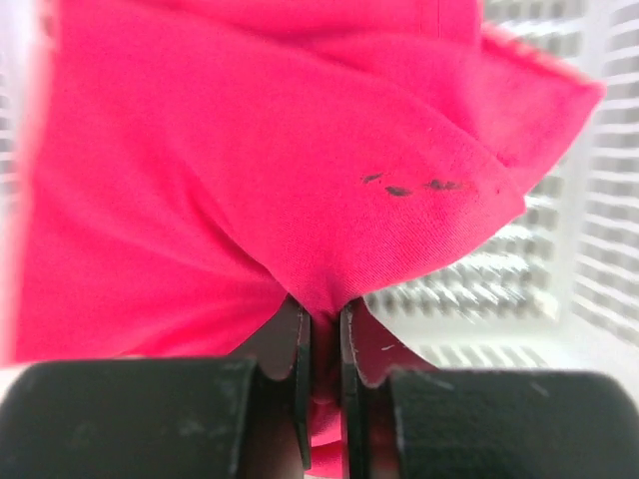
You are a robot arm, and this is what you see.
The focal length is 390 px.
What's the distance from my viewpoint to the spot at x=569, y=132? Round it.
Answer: 16 cm
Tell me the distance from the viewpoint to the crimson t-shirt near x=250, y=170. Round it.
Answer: 14 cm
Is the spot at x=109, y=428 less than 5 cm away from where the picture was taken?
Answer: Yes
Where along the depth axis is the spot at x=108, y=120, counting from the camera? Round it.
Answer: 15 cm
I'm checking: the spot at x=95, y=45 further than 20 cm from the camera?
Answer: No
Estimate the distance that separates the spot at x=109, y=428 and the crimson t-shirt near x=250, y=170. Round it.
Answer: 12 cm
